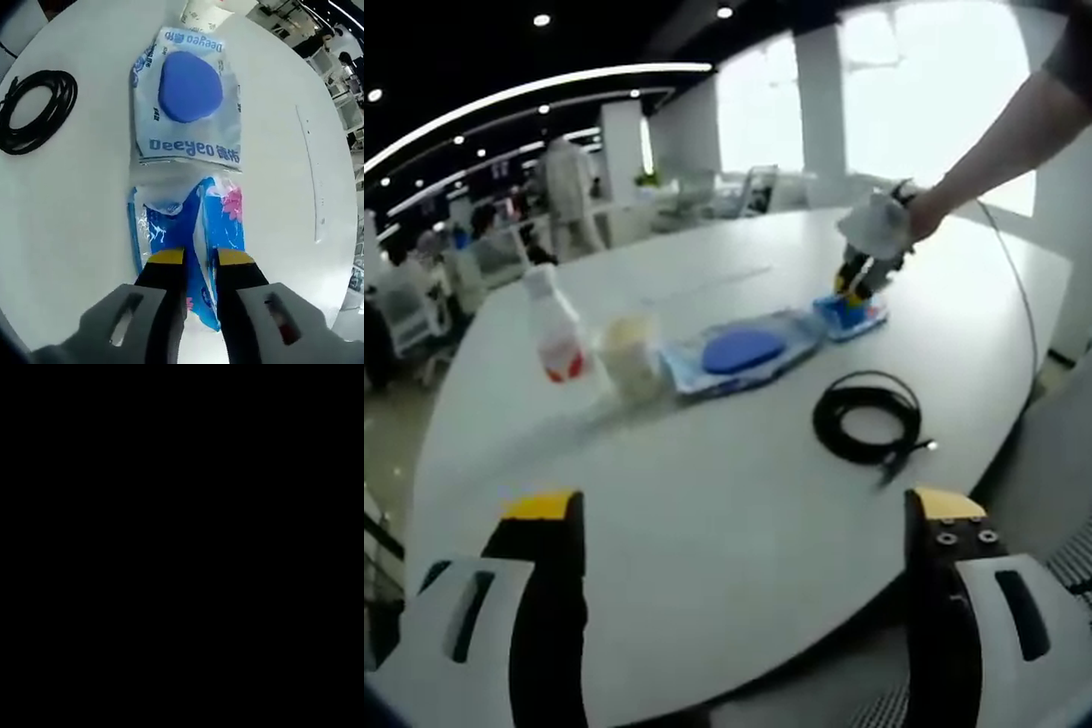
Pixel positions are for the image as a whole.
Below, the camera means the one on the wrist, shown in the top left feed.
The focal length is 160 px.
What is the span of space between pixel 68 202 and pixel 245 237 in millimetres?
183

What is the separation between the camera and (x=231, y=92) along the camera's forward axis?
17.0 centimetres

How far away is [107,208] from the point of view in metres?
0.124

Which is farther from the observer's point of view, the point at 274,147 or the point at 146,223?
the point at 274,147

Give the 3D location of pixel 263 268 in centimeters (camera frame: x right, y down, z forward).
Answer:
(10.2, 11.5, 16.6)

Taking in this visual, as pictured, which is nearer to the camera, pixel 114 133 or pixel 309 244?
pixel 114 133

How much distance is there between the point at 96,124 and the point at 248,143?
175 millimetres

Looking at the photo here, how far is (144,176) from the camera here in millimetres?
139

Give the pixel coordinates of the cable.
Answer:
[30, 110]

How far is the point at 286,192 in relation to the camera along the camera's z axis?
0.199 metres

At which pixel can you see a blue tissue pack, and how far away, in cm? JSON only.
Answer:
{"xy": [176, 227], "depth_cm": 11.2}

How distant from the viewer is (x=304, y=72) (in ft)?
1.207

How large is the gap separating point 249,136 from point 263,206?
0.306ft

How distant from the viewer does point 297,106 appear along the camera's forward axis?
0.861ft

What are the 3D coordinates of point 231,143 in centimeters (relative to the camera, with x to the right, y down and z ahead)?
(5.1, -4.0, 15.8)

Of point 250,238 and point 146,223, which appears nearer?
point 146,223

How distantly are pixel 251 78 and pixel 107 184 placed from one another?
0.898 ft

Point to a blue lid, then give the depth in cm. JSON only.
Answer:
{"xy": [187, 95], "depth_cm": 15.1}

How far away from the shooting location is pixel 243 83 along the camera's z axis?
0.208 metres

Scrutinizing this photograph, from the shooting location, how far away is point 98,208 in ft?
0.398
